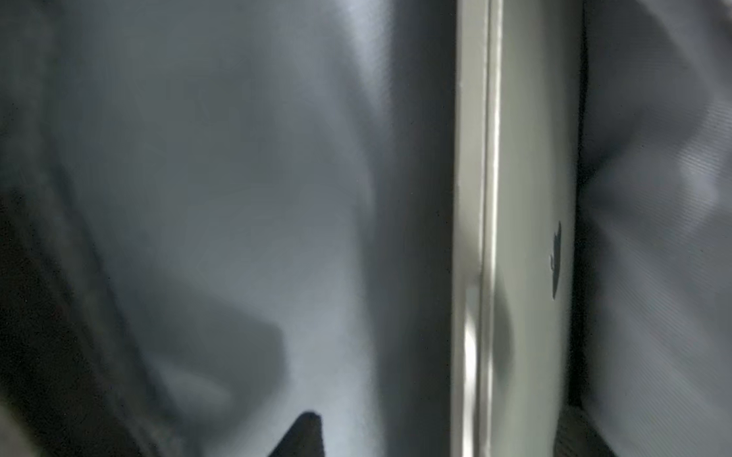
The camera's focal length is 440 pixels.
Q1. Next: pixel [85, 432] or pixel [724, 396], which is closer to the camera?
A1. From the camera's viewpoint, the closer of pixel [85, 432] and pixel [724, 396] is pixel [85, 432].

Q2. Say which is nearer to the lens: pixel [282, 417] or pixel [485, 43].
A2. Comparing pixel [282, 417] with pixel [485, 43], the nearer to the camera is pixel [485, 43].

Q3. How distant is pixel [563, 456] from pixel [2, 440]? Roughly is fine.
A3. The 3D distance between pixel [2, 440] and pixel [563, 456] comes to 10 centimeters.

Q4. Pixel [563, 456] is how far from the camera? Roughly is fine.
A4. The depth of pixel [563, 456] is 9 centimeters.

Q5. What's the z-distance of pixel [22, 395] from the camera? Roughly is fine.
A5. The camera is separated from pixel [22, 395] by 9 centimeters.

